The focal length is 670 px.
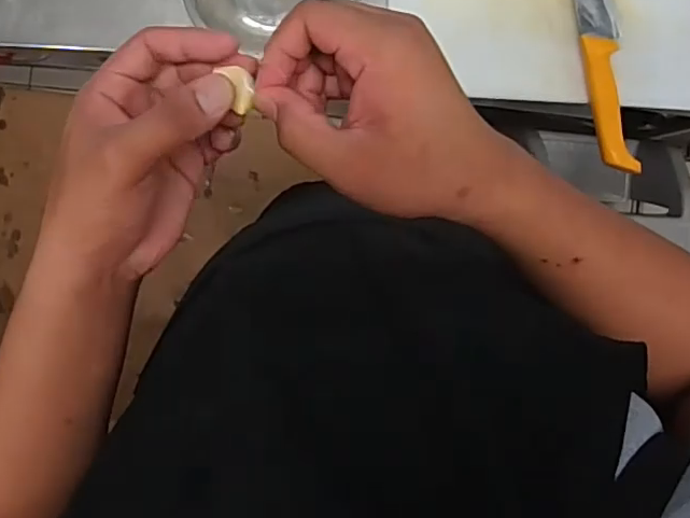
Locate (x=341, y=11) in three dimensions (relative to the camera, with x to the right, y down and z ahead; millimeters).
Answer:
(0, -117, 300)

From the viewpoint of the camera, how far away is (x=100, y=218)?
0.989 feet

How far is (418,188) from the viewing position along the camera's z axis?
30.9 centimetres

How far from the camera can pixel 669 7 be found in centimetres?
62.3

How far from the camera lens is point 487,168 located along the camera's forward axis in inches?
12.70

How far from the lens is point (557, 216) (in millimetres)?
343

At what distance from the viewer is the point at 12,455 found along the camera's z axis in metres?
0.349

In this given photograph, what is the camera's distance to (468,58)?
64.5 centimetres

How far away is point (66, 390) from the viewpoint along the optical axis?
0.348 meters

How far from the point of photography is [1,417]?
1.129 ft
